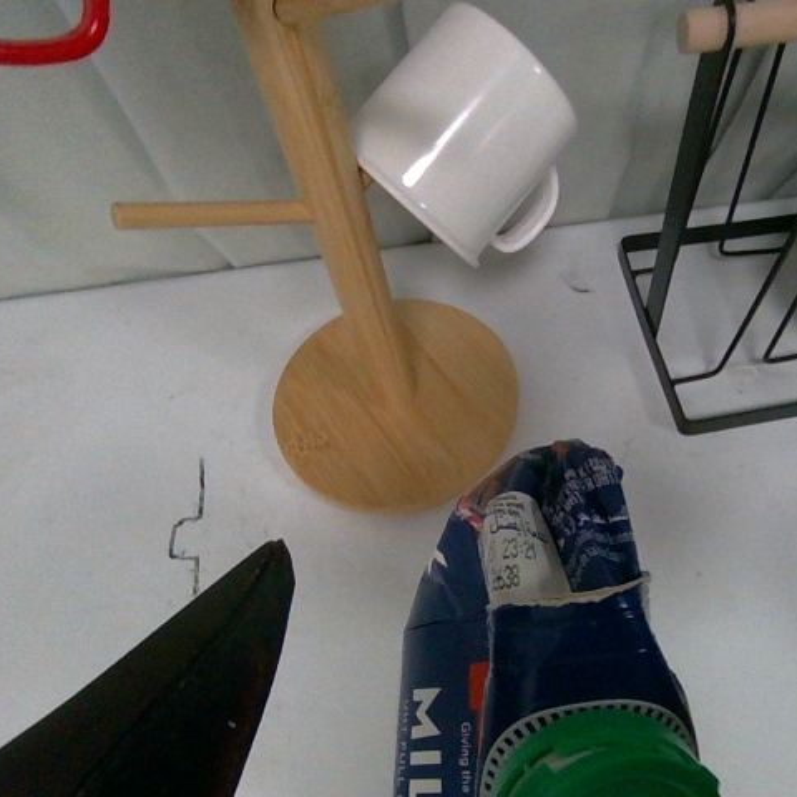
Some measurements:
For a person standing opposite the camera and facing it, which side of the green cap seen at (598, 766) is the wooden mug tree seen at (392, 405) on from their point of view, right or left?
[A] right [B] left

A

Treating the picture as a map oriented with south at the top, which is further south: the green cap seen at (598, 766) or the wooden mug tree seen at (392, 405)?
[A] the wooden mug tree [B] the green cap

A

Leave the leftmost of the two items and take the other. Which one gets taken, the wooden mug tree seen at (392, 405) or the green cap seen at (598, 766)?
[A] the wooden mug tree [B] the green cap

B

Someone says the green cap seen at (598, 766) is nearer to the camera than the wooden mug tree seen at (392, 405). Are they right?
[A] no [B] yes

B

If you slide a sheet of paper up over the printed photo from its bottom edge, which of the wooden mug tree seen at (392, 405) or the green cap seen at (598, 766) gets hidden first?
[A] the wooden mug tree [B] the green cap

B

